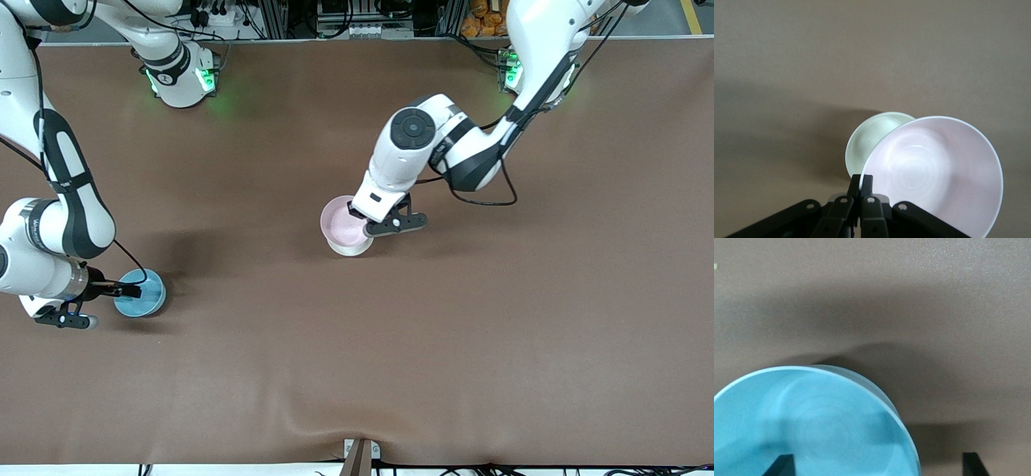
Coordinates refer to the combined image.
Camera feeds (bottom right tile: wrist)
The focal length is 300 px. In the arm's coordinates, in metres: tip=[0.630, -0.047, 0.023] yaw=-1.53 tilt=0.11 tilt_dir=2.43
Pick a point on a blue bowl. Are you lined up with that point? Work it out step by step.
Blue bowl: pixel (805, 456)
Going straight down, the gripper lands at: (884, 438)
Error right in the image ≈ -0.053 m
Error up in the image ≈ -0.015 m
Image right, in the arm's axes = (cos(yaw), sin(yaw)) = (cos(-1.53), sin(-1.53)) = (0.041, -0.999)
Image up, in the arm's axes = (-sin(yaw), cos(yaw)) = (0.999, 0.041)
Move = error right × image right + error up × image up = -0.053 × (0.041, -0.999) + (-0.015) × (0.999, 0.041) = (-0.017, 0.052) m
Target = tip + move = (0.630, -0.047) + (-0.017, 0.052) = (0.613, 0.005) m
Length of the move = √((-0.017)² + 0.052²) = 0.055 m
Lined up (within 0.02 m)? 0.055 ≥ 0.02, so no
